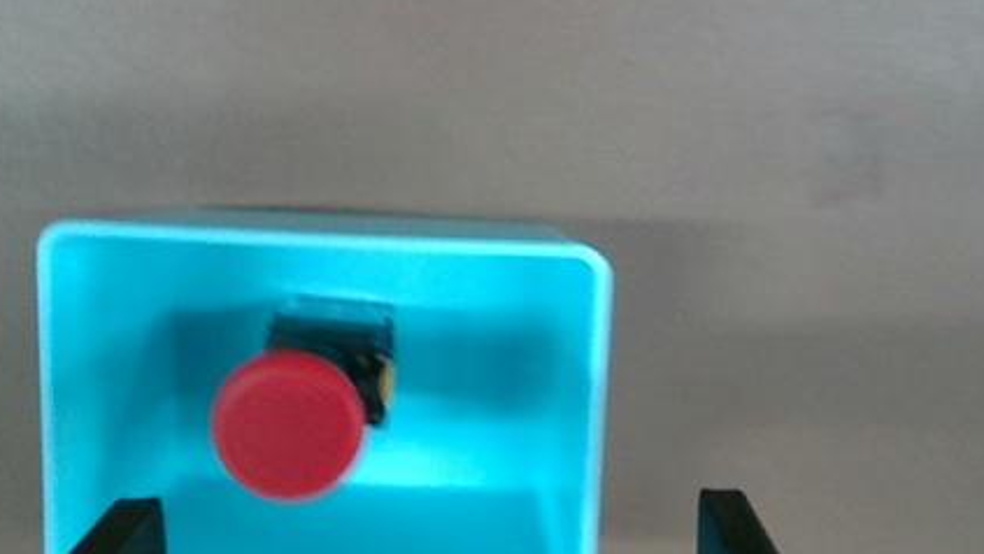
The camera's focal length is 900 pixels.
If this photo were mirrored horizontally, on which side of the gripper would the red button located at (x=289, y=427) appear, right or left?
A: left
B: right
B
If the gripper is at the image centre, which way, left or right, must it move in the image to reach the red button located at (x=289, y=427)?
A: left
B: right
A
